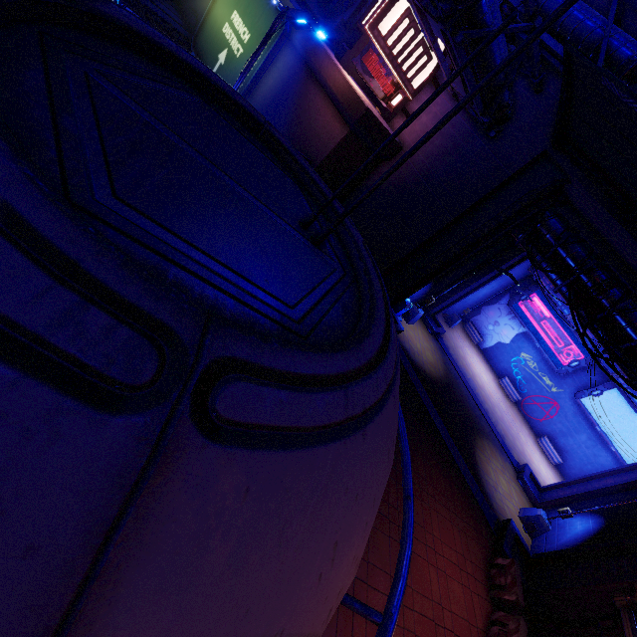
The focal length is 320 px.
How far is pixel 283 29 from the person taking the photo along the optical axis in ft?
48.7

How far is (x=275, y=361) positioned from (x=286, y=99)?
1786 cm

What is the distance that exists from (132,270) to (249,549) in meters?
1.33

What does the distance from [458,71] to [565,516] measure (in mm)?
20020

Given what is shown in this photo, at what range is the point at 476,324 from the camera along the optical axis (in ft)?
105

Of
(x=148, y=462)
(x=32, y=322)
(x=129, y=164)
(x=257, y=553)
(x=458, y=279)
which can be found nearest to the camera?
(x=32, y=322)

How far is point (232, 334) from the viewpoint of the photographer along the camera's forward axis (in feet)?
4.99

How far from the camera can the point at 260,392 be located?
4.82 feet

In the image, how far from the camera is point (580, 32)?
951cm

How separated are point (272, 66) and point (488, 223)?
13.4 metres

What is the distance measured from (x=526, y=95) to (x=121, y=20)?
48.3 feet

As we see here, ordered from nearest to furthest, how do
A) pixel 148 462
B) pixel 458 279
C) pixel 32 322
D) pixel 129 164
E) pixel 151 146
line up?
pixel 32 322
pixel 148 462
pixel 129 164
pixel 151 146
pixel 458 279

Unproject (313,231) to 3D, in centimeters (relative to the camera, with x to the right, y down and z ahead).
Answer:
(-6, -91, 334)

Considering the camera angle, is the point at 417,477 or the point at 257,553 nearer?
the point at 257,553

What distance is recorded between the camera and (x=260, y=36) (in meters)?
16.0

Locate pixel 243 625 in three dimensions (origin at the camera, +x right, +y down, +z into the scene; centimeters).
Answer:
(-35, 141, 146)

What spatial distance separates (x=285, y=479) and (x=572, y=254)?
17479 millimetres

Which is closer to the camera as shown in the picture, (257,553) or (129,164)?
(257,553)

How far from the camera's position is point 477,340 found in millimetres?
30625

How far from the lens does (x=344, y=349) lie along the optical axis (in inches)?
86.4

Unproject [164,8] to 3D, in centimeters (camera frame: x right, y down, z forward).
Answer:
(-996, -2008, 2062)

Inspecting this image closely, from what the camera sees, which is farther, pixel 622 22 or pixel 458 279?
pixel 458 279

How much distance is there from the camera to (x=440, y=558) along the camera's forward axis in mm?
9852
